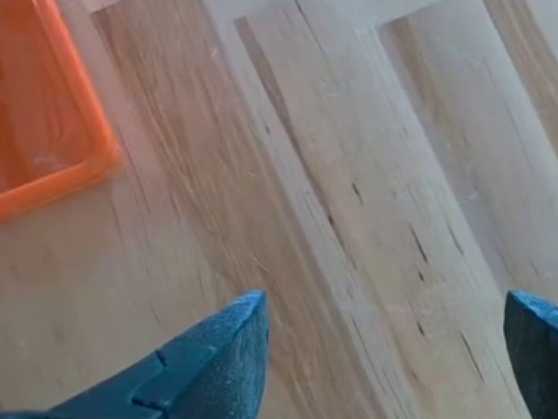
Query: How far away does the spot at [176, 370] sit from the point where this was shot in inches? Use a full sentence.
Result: From where the picture was taken, the spot at [176, 370] is about 2.8 inches away.
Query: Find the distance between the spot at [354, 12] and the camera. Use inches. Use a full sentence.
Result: The scene depth at the spot at [354, 12] is 7.1 inches.
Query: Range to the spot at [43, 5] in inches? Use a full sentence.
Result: Seen from the camera, the spot at [43, 5] lies at a depth of 6.5 inches.
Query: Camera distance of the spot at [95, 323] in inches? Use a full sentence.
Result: From the viewpoint of this photo, the spot at [95, 323] is 6.8 inches away.
